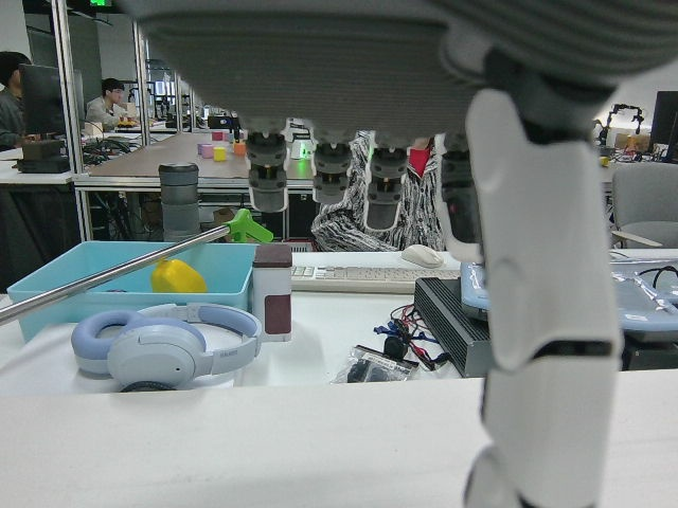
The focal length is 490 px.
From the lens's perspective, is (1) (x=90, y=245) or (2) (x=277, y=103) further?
(1) (x=90, y=245)

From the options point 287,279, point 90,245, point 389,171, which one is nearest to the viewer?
point 389,171

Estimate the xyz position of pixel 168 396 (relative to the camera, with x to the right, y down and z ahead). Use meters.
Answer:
(-0.169, 0.142, 0.480)

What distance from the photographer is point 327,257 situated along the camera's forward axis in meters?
1.15

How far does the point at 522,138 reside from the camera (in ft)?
0.24

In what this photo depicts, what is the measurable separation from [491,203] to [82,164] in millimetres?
2457

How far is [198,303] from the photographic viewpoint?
2.206 ft

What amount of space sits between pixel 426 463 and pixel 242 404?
181 millimetres

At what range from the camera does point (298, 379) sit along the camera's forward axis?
66.9 cm

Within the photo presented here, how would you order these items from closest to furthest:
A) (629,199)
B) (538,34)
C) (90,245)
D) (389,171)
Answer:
(538,34), (389,171), (90,245), (629,199)

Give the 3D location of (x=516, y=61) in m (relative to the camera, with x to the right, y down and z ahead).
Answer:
(0.026, -0.028, 0.071)

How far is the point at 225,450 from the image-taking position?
41.1 centimetres

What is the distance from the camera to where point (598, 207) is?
0.229 ft

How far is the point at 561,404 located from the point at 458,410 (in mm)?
430

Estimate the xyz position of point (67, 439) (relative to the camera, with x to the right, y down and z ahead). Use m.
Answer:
(-0.234, 0.161, 0.417)

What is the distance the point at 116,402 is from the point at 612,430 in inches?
18.48

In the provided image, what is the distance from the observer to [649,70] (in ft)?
0.23

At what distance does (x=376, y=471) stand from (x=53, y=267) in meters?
0.63

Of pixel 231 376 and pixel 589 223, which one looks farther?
pixel 231 376

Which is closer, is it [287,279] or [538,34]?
[538,34]

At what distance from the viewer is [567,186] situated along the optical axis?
7.0 cm

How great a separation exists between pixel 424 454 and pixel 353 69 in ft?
1.29

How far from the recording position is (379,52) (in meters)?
0.08
